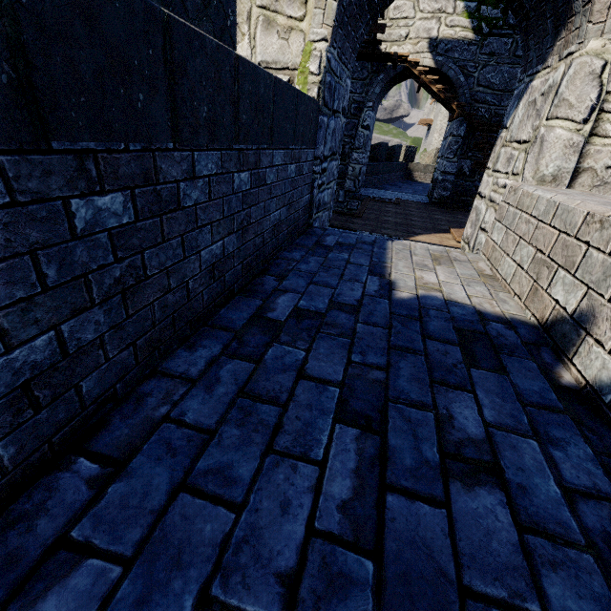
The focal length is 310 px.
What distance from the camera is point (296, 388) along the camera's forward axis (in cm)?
177

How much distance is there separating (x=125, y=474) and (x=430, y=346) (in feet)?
6.60

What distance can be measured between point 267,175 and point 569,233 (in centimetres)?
264

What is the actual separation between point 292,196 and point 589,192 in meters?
3.59

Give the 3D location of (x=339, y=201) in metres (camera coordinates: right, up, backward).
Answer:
(1.38, 4.21, -12.42)

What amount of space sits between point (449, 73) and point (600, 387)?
11460 millimetres

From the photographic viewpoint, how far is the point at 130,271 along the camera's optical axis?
1.48 meters

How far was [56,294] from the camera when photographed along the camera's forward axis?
1.15 m

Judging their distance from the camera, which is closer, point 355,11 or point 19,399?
point 19,399

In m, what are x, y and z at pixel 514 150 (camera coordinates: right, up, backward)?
(3.14, 2.33, -4.59)

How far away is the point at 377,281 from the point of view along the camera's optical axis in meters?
3.30

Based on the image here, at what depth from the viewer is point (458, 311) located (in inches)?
111

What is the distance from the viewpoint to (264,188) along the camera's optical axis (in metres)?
2.88

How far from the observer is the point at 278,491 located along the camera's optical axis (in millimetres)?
1246

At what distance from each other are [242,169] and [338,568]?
2.44 meters

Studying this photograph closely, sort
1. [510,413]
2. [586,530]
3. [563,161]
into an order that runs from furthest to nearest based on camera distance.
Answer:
1. [563,161]
2. [510,413]
3. [586,530]

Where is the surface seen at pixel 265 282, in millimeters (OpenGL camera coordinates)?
(-385, 227, -2971)

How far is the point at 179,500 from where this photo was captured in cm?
118

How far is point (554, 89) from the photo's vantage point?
3.75 meters

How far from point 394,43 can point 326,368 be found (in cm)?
1212

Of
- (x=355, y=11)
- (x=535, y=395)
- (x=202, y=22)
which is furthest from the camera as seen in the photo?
(x=355, y=11)

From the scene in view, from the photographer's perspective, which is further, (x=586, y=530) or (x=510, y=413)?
(x=510, y=413)

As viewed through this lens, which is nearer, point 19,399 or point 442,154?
point 19,399
